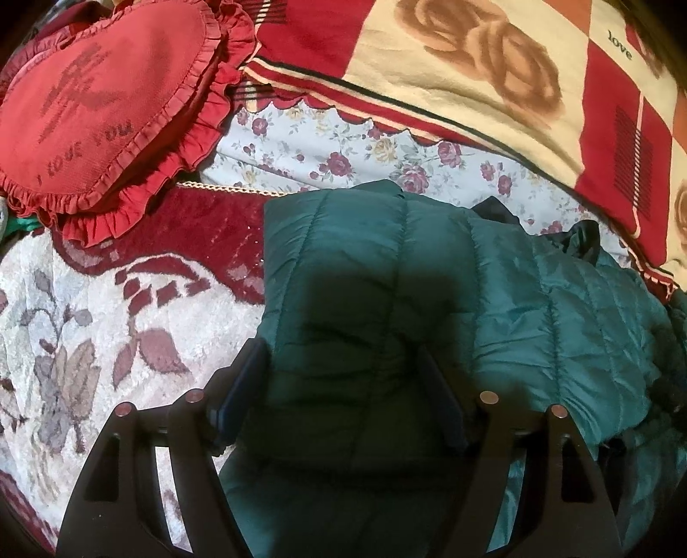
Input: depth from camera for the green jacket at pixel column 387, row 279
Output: 118 mm
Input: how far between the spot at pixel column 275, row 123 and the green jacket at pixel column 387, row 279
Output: 215 mm
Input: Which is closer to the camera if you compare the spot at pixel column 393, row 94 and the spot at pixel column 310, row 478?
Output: the spot at pixel column 310, row 478
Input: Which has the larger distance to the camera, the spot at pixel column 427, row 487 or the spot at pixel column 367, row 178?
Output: the spot at pixel column 367, row 178
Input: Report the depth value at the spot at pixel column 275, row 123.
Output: 231 mm
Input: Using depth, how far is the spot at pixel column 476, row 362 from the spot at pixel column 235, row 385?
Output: 97 mm
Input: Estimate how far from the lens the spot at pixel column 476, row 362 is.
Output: 100 mm
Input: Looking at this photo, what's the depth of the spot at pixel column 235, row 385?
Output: 80 mm
